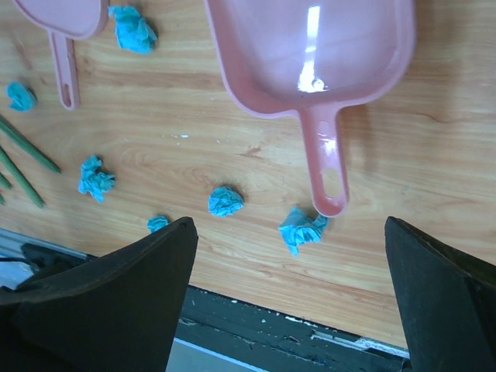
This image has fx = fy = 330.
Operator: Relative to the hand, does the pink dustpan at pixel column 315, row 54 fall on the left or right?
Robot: Right
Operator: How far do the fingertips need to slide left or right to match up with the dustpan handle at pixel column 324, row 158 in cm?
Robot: Right: 3 centimeters
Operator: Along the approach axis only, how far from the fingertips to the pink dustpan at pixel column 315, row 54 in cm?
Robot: 15 centimeters
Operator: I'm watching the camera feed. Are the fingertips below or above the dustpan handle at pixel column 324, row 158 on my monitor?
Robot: Below
